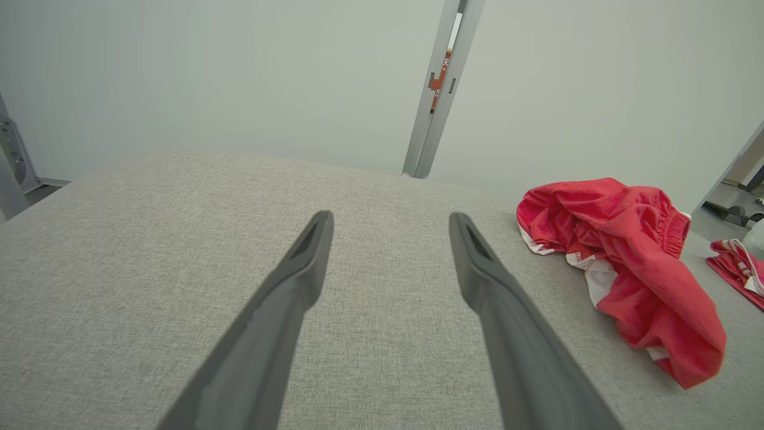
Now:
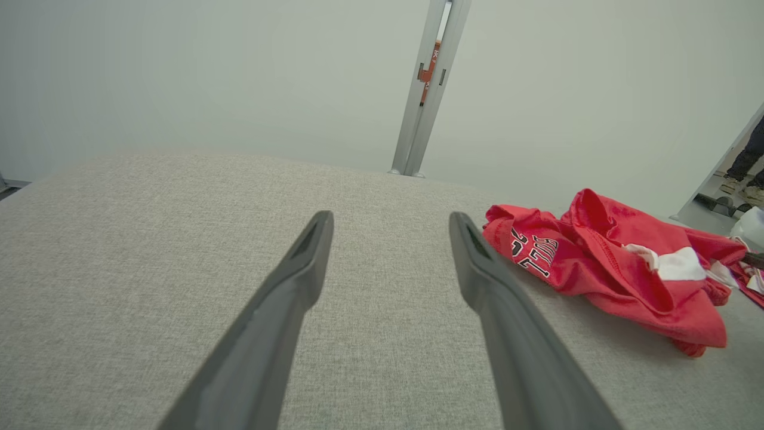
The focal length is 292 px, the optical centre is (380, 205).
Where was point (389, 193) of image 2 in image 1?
[402, 193]
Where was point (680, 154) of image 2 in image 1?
[687, 161]
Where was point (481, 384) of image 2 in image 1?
[485, 357]
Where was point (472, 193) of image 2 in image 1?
[479, 195]
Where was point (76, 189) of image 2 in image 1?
[122, 183]
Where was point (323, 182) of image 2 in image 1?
[341, 182]
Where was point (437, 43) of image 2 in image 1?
[447, 51]
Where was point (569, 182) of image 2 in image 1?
hidden
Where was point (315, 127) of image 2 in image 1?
[330, 132]
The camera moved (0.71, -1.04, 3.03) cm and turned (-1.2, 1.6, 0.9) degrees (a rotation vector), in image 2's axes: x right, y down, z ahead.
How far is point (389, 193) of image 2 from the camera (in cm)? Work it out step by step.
Same point in image 1: (402, 193)
Lens distortion: small
Without the rotation = (402, 193) rotated by (1.2, -1.6, -0.9) degrees = (394, 187)
Parallax in y = 187 - 193 = -6 px, too small to triangulate
Estimated depth ≈ 37.6 cm
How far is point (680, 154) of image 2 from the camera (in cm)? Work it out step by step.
Same point in image 1: (687, 161)
Lens distortion: too large to triangulate
Estimated depth ≈ 81.3 cm
